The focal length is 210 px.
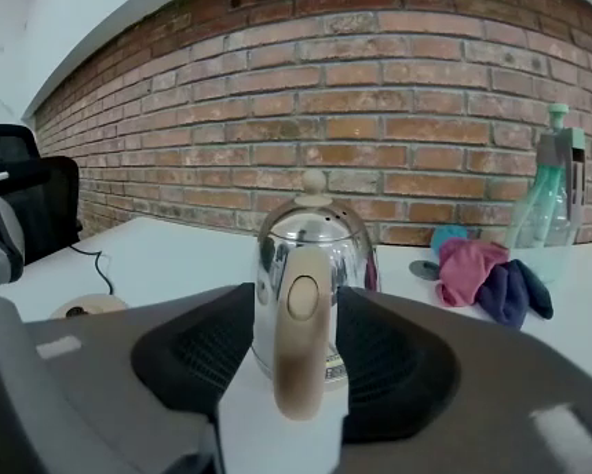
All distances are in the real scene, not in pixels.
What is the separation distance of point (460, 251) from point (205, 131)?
0.636 metres

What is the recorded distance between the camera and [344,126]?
393 millimetres

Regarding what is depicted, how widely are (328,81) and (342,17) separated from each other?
15.8cm

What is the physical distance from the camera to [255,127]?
446 millimetres

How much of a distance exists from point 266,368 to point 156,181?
2.181ft

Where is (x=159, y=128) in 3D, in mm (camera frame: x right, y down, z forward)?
(-440, -318, 528)

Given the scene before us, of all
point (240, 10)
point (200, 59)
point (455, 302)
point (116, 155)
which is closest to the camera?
point (455, 302)

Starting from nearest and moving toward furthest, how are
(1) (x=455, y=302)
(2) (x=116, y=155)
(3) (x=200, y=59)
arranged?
(1) (x=455, y=302) → (3) (x=200, y=59) → (2) (x=116, y=155)

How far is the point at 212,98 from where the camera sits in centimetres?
44.3

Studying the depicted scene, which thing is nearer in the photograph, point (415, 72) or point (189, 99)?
point (415, 72)

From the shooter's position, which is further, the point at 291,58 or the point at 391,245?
the point at 391,245

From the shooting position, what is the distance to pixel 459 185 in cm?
37.9

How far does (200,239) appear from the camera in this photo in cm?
56.1

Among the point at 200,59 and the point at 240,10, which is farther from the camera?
the point at 200,59

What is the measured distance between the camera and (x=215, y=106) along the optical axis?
45.0 cm

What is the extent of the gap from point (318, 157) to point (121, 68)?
831 millimetres

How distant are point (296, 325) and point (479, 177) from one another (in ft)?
1.629

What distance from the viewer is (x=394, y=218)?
45.1cm

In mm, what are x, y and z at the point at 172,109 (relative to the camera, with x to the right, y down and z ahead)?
(-374, -358, 488)

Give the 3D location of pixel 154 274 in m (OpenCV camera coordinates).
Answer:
(-0.297, 0.093, 0.408)

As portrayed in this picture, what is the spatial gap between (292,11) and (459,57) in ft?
1.285

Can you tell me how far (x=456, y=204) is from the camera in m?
0.399

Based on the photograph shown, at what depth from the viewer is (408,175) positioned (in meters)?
0.403
